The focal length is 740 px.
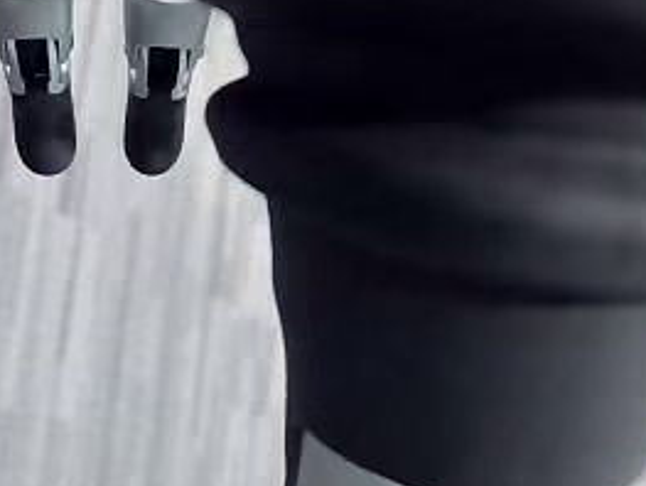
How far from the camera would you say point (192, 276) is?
107.0 cm

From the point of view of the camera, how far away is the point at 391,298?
0.07 meters

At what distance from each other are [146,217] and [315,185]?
3.102 ft

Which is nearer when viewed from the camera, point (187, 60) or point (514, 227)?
point (514, 227)

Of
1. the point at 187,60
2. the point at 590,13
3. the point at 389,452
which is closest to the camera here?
the point at 590,13

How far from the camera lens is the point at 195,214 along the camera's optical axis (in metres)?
1.08

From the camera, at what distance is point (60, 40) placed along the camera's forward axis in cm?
15.3

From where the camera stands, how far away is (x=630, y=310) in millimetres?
70

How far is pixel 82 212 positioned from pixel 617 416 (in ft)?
2.83

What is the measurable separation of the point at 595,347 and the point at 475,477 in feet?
0.06

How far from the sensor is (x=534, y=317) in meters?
0.07

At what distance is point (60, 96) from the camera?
0.17 meters

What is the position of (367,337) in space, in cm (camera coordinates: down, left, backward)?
(0.9, -0.4, -7.4)

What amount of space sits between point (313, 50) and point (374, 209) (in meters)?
0.01

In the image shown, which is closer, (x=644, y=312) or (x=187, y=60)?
(x=644, y=312)

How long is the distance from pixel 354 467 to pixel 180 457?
101.0 centimetres

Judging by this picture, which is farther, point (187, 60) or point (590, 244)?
point (187, 60)

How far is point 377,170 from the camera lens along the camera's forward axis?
64 millimetres

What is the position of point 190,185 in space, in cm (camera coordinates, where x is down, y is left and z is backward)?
(-8.5, 19.6, -107.2)

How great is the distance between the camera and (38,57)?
154 millimetres

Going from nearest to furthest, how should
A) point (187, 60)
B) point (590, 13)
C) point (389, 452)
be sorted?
point (590, 13), point (389, 452), point (187, 60)

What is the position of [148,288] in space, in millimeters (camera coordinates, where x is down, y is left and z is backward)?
(61, 238, -981)
